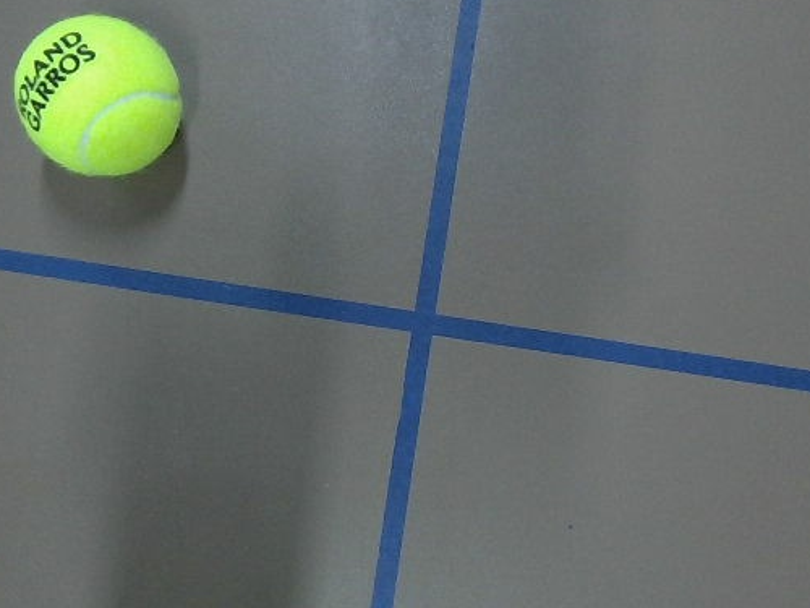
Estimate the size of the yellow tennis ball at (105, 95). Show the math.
True size ≈ 6.5 cm
Endpoints: (15, 95), (179, 95)
Size in pixels = 179 - 15 = 164 px
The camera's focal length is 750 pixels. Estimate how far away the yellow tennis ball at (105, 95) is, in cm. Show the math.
Distance from the camera = focal length × true size / size in pixels = 750 × 6.5 / 164 = 29.7 cm
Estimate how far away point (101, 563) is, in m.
0.34
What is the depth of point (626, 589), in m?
0.34
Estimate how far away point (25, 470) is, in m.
0.35
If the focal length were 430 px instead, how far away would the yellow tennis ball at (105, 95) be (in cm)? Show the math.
Distance from the camera = focal length × true size / size in pixels = 430 × 6.5 / 164 = 17.0 cm
